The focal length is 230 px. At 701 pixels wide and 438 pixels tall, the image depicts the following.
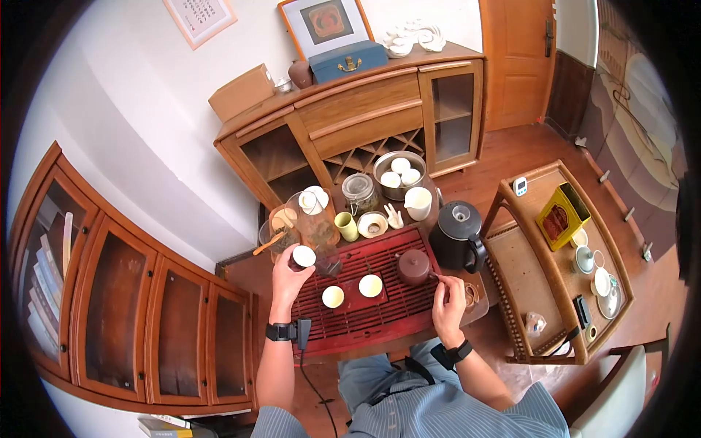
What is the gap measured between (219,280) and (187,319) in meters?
0.323

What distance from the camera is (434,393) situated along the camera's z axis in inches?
13.50

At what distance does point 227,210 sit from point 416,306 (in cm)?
113.7

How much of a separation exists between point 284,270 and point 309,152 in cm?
77.9

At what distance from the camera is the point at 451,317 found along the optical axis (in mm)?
390

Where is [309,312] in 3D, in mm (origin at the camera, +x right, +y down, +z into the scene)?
(-109, 221, 558)

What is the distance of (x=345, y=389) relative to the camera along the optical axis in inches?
20.67

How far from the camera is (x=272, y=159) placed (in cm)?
122.3

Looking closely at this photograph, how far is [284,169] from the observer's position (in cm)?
118.9

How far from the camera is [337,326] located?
51.7 centimetres

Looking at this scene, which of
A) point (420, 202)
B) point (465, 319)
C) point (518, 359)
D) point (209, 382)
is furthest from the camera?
point (209, 382)

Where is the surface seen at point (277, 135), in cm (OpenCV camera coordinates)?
(-43.6, -55.3, 121.0)

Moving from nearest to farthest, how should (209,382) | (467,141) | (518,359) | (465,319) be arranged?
(465,319) → (518,359) → (209,382) → (467,141)

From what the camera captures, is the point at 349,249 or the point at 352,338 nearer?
the point at 352,338

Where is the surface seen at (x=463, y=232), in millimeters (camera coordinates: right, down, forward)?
(247, 8, 451)

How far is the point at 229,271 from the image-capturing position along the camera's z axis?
59.56 inches

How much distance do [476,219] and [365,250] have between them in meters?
0.296

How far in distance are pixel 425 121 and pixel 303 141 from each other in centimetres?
62.9

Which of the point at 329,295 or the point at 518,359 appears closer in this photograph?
the point at 329,295

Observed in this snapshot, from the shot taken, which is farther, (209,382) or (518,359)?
(209,382)

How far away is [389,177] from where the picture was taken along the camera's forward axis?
699mm

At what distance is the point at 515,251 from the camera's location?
946 millimetres

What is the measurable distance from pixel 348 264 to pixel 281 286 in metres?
0.224
